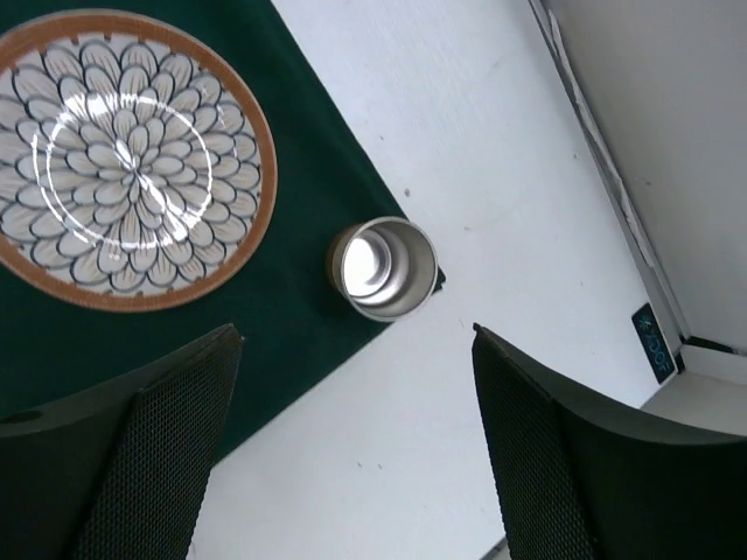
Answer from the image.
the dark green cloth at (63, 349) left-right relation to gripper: left
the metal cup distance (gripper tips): 282 mm
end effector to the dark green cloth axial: 96 mm
